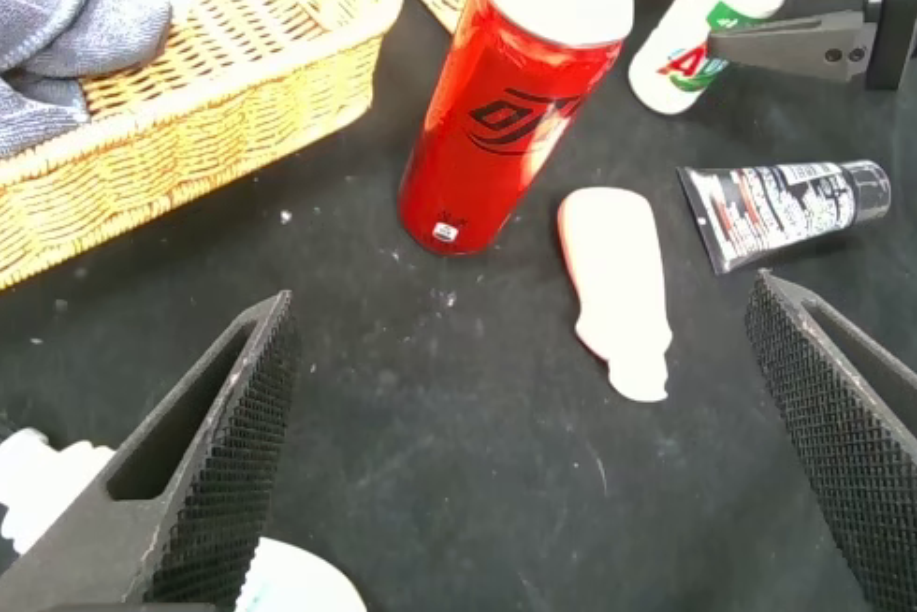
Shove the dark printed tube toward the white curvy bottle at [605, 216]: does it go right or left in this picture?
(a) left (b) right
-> (a)
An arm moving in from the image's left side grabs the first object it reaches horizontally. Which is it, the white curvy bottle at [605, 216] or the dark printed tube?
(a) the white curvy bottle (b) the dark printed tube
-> (a)
